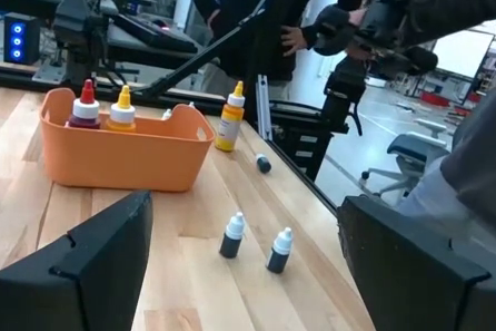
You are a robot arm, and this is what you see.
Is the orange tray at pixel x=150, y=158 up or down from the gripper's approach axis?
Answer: Down.
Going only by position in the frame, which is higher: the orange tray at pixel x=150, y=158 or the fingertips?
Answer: The orange tray at pixel x=150, y=158.
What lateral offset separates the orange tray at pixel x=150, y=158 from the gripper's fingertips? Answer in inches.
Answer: Left 4 inches.
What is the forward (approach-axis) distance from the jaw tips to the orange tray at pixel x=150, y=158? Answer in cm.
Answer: 30 centimeters.
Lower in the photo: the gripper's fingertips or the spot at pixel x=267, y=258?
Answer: The spot at pixel x=267, y=258.
